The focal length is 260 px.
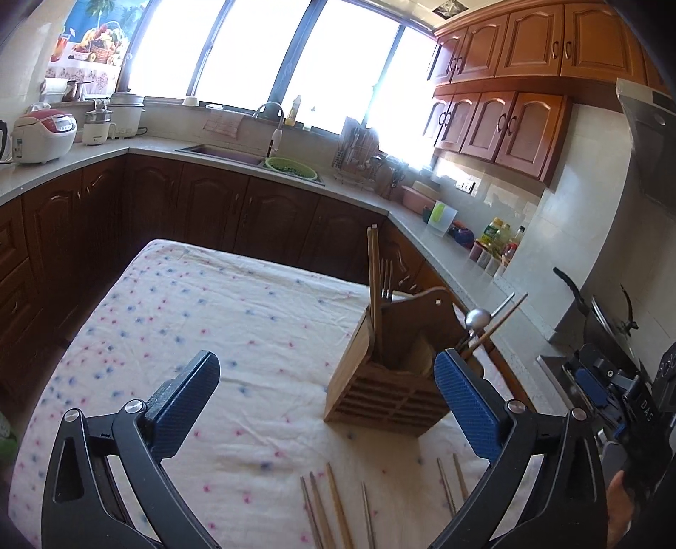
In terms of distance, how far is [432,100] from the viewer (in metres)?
1.545

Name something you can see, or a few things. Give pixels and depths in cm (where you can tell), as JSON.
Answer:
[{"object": "wok", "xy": [596, 329]}, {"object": "sink", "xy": [222, 150], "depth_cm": 139.5}, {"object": "fork", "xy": [385, 278]}, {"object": "cloth-covered table", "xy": [188, 316], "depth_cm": 33.8}, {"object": "wooden utensil holder", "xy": [388, 380], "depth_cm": 24.3}, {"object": "spoon", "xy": [478, 319], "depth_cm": 28.9}]

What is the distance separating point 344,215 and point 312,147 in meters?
0.639

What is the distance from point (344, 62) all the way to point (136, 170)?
5.137ft

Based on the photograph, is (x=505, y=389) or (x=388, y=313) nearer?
(x=388, y=313)

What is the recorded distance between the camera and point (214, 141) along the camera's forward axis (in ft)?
4.704

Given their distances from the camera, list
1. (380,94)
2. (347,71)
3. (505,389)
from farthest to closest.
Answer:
1. (380,94)
2. (347,71)
3. (505,389)

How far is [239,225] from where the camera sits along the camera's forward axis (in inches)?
48.92

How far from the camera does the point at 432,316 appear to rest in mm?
282

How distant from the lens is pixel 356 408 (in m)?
0.269

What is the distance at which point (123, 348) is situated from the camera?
9.39 inches

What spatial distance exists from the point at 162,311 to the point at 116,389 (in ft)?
0.492

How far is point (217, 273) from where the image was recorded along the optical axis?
45.1 centimetres

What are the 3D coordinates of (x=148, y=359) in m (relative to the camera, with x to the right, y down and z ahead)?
(-0.231, 0.105, 0.247)

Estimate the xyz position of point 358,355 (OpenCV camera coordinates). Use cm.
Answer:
(2.0, 7.9, 24.9)

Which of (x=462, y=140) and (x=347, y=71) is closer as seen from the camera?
(x=462, y=140)

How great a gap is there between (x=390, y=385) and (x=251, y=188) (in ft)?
3.773

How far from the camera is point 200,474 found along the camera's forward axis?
0.169 m
